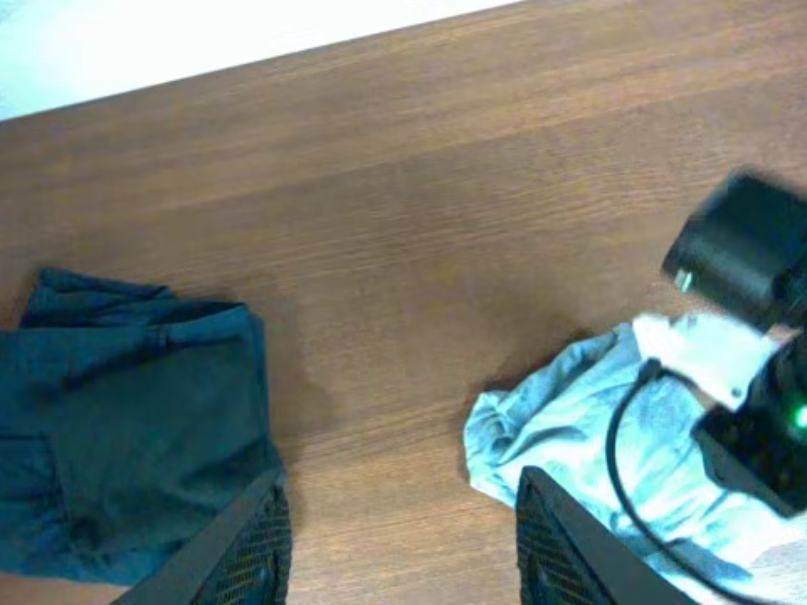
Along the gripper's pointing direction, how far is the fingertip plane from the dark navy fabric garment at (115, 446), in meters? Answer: Roughly 0.26 m.
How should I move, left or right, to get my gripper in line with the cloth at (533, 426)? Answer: Right.
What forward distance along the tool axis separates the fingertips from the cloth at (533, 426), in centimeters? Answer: Roughly 29 cm.
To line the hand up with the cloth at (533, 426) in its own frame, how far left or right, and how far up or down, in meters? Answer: Right by 0.10 m and down by 0.22 m.
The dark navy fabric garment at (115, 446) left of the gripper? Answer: Yes.
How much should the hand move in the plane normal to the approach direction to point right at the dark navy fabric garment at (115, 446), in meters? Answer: Left by 0.23 m and down by 0.22 m.
